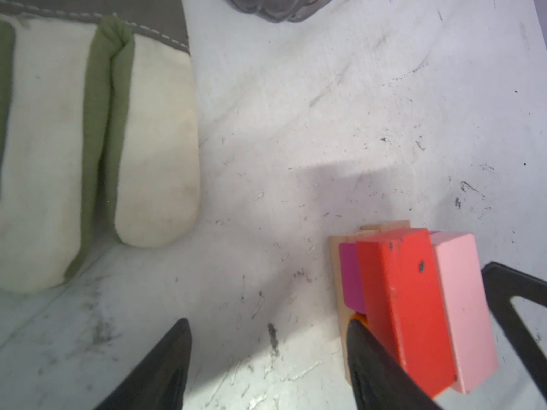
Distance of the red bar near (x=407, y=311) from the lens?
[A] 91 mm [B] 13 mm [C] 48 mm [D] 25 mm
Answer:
A
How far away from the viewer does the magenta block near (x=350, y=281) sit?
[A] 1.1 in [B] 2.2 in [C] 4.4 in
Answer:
C
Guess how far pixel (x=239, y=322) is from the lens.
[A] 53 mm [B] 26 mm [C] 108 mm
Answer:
C
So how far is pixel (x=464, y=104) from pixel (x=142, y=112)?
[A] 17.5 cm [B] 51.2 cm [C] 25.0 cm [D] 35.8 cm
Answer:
C
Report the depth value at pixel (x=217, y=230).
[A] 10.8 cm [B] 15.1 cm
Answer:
A
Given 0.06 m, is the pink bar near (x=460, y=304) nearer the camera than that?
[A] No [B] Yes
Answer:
A
